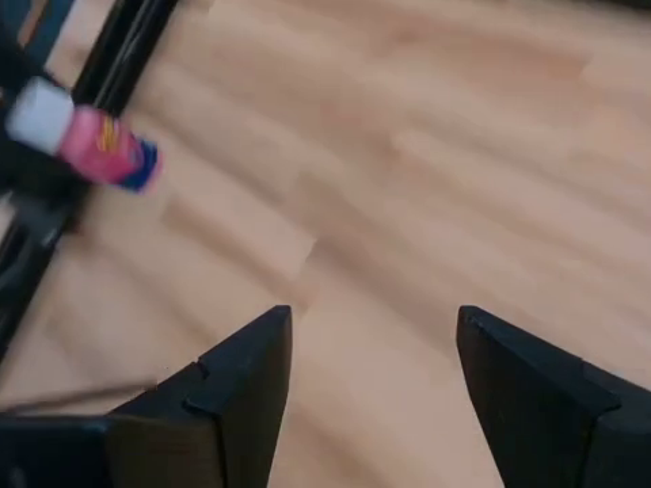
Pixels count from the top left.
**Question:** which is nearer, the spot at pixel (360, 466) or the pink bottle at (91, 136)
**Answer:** The pink bottle at (91, 136)

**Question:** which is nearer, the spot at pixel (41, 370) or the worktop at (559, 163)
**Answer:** The worktop at (559, 163)

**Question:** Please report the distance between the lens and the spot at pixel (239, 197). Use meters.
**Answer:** 0.435 meters

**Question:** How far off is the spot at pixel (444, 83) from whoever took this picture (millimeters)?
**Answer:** 359 millimeters

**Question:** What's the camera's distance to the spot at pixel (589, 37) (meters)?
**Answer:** 0.315 meters

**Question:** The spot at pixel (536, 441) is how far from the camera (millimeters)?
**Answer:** 72 millimeters

